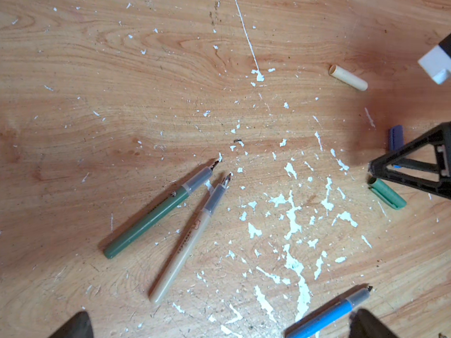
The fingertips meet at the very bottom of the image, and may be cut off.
- gap between jaw tips and the blue pen at column 323, row 319?
- Close to 211 mm.
- What side-to-side motion aligns the claw with the tan cap at column 349, row 78?
- 177 mm right.
- Wrist camera view: which way, up or down, to aim the gripper at the tan cap at column 349, row 78?
- In the picture, up.
- Is the green pen at column 153, row 214 on the gripper's line, within 28 mm? Answer yes or no.
- no
- From this vantage point, how far off is the green pen at column 153, row 214?
- Its depth is about 219 mm.
- How far ahead along the tool axis is the tan cap at column 349, row 78 from the TCP?
- Still 298 mm.
